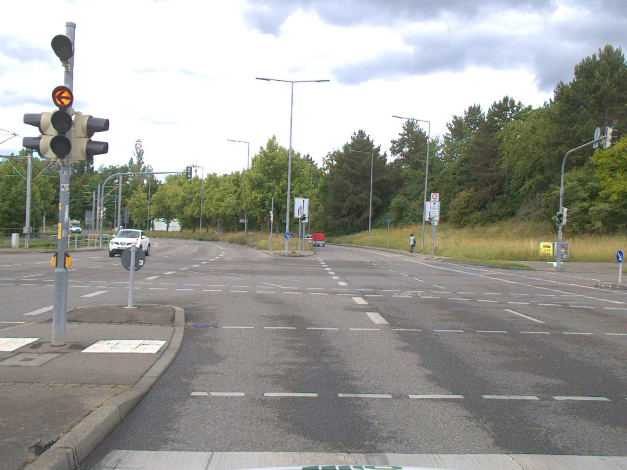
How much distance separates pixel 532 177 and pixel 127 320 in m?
64.0

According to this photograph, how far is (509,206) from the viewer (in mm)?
68740

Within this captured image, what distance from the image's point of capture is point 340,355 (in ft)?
26.1

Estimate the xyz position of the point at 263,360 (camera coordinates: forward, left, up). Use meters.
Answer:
(7.55, 0.60, -1.43)

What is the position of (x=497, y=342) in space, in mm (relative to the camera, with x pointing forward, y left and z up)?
(9070, -2636, -1475)

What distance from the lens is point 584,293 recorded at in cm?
1773

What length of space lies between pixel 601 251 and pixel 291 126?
20957mm

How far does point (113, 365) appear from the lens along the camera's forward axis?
692 centimetres

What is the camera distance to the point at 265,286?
18.0 metres

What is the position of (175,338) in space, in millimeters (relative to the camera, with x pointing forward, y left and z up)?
(8791, 1914, -1369)

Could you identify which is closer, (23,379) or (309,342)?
(23,379)

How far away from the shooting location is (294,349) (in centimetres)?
835

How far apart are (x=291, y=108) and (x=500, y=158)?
128 feet

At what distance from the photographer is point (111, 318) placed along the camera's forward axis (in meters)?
10.3

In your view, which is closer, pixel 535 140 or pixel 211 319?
pixel 211 319

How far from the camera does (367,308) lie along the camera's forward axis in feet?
42.6

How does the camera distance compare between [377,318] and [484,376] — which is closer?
[484,376]

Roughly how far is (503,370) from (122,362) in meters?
4.30

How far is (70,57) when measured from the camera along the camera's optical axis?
765 cm

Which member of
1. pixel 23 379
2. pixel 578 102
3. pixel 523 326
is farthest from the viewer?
pixel 578 102

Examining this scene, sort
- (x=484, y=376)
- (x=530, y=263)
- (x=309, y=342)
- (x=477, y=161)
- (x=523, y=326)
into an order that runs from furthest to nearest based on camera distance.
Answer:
(x=477, y=161)
(x=530, y=263)
(x=523, y=326)
(x=309, y=342)
(x=484, y=376)

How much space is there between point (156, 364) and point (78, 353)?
1.19m

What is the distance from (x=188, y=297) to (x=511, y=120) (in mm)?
61590
